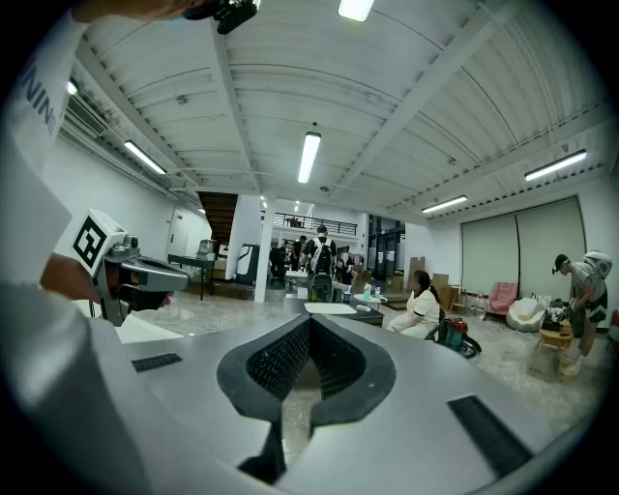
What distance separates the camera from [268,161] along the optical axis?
2560 millimetres

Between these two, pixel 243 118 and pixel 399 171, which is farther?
pixel 399 171

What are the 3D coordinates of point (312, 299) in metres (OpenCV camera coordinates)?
(0.015, 0.535, 1.358)

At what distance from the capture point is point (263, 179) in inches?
128.15

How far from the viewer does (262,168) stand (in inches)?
110.23

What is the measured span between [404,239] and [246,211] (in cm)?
571.8

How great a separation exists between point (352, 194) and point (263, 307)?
3.469 meters

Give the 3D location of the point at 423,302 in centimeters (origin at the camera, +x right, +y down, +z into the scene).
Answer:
(122.9, 64.3, 131.9)

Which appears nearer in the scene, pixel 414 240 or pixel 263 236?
pixel 263 236

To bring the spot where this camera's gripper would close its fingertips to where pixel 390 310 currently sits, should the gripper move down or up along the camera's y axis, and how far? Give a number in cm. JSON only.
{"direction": "down", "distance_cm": 171.7}

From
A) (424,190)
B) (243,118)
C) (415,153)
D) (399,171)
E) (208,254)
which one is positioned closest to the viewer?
(243,118)

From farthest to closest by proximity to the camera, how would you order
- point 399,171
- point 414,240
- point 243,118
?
point 414,240, point 399,171, point 243,118

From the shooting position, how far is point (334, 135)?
1.789m

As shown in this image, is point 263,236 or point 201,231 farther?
point 201,231

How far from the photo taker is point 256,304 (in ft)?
10.134

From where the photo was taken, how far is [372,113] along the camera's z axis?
1312 mm

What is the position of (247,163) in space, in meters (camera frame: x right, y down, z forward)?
(-1.160, -1.447, 2.333)

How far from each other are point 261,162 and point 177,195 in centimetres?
353.1

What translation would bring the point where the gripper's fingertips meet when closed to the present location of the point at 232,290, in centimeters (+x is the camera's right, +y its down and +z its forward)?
(-187.8, 106.8, 306.9)

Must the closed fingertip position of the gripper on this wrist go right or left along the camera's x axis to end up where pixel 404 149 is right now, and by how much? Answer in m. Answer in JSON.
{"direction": "right", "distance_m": 1.413}

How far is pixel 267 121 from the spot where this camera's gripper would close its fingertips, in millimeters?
2333

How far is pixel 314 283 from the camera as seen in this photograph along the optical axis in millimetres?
2147

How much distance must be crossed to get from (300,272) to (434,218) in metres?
4.832

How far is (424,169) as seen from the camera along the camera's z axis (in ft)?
6.823

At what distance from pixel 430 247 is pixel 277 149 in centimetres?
544.7

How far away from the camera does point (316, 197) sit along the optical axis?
3.705m

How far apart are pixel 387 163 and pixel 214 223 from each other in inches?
211.44
